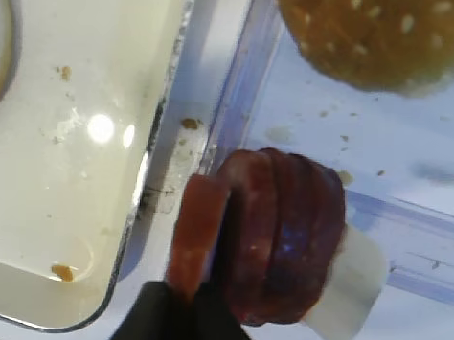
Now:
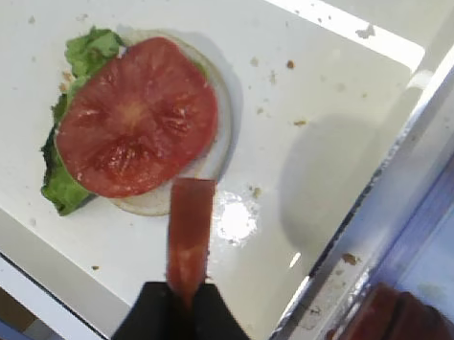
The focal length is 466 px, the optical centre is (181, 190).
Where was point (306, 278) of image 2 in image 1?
[145, 155]
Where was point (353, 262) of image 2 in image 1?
[195, 126]
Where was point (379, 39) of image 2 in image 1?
out of view
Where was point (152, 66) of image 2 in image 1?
out of view
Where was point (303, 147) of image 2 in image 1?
[102, 1]
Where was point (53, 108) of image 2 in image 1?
out of view
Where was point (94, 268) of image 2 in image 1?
out of view
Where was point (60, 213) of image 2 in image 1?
out of view
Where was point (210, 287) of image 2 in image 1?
on the gripper
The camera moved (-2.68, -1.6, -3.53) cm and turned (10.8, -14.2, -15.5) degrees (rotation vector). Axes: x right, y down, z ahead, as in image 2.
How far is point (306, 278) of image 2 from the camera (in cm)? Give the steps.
Same point in image 1: (145, 155)
Lens distortion: small
Without the rotation = (145, 155) rotated by (-10.8, 14.2, 15.5) degrees = (259, 250)
Shift in x = 259 - 306 = -47 px
Pixels from centre = 259 - 181 = 78 px
Depth = (focal length * move right - pixels from centre * move ahead) / shift = (466 * (-2.68) - 78 * (-3.53)) / (-47) = (-1248.88 - (-275.34)) / (-47) = -973.54 / (-47) = 20.7 cm
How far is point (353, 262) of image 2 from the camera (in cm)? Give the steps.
Same point in image 1: (195, 126)
Lens distortion: small
Without the rotation = (195, 126) rotated by (-10.8, 14.2, 15.5) degrees = (318, 235)
Shift in x = 318 - 353 = -35 px
Pixels from centre = 318 - 181 = 137 px
Depth = (focal length * move right - pixels from centre * move ahead) / shift = (466 * (-2.68) - 137 * (-3.53)) / (-35) = (-1248.88 - (-483.61)) / (-35) = -765.27 / (-35) = 21.9 cm
